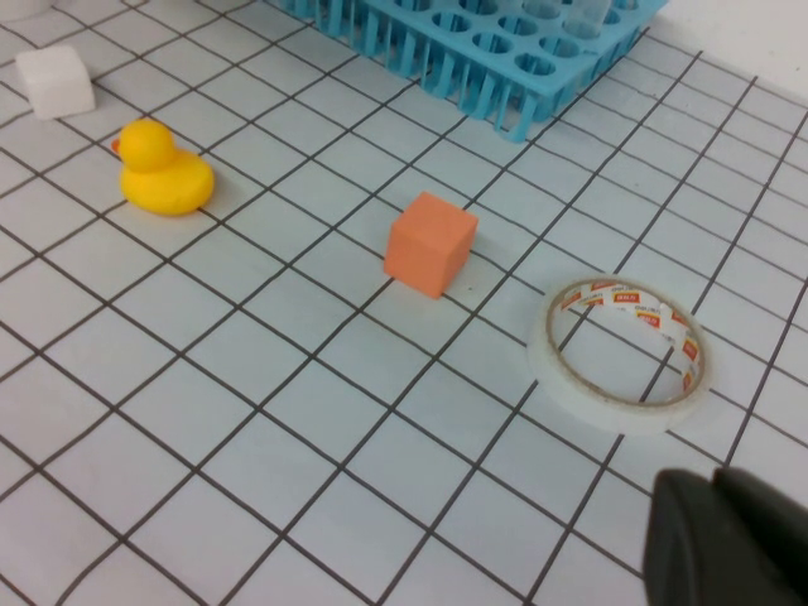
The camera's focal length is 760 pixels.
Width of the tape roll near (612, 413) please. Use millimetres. Best guess: 92 mm.
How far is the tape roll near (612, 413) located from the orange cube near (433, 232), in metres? I get 0.129 m.
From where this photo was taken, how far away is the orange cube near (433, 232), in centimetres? The camera is 40.0 cm from the orange cube near (433, 232).
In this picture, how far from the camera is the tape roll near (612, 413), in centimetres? That's 37.8 cm.
